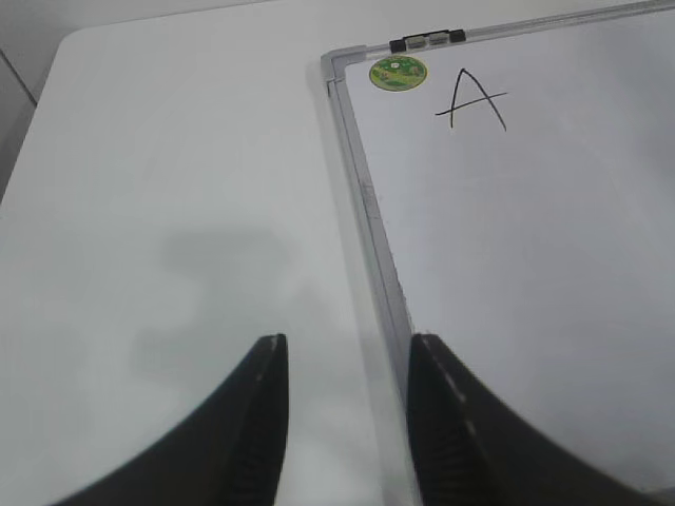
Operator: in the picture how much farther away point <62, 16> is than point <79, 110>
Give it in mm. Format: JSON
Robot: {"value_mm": 85}
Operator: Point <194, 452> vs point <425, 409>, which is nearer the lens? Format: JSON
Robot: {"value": "point <194, 452>"}
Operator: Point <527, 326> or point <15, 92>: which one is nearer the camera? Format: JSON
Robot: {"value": "point <527, 326>"}
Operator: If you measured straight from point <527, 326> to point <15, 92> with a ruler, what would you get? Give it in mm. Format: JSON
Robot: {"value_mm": 640}
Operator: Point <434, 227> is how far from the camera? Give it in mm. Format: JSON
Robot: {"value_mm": 411}
